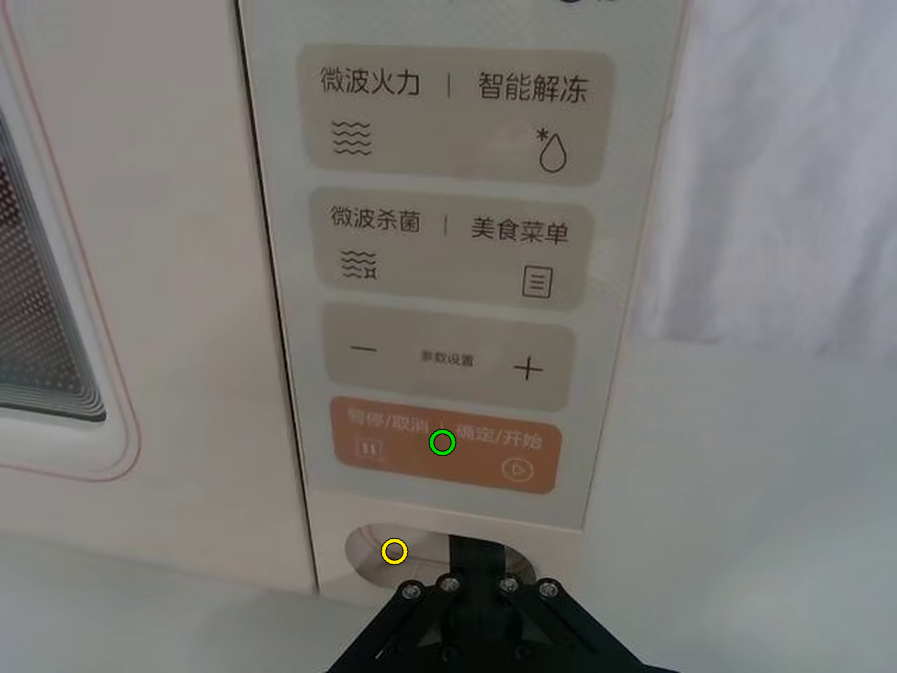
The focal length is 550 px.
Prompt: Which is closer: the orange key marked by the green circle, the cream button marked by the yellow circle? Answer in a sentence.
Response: The orange key is closer.

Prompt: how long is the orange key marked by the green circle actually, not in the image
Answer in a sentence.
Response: It comes to about 5.9 centimetres.

